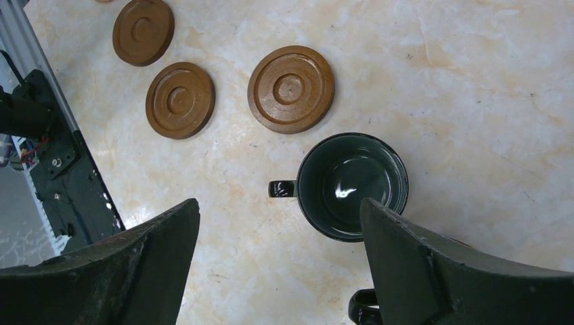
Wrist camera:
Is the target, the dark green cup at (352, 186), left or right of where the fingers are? right
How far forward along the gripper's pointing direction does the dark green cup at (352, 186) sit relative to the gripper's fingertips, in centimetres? 10.5
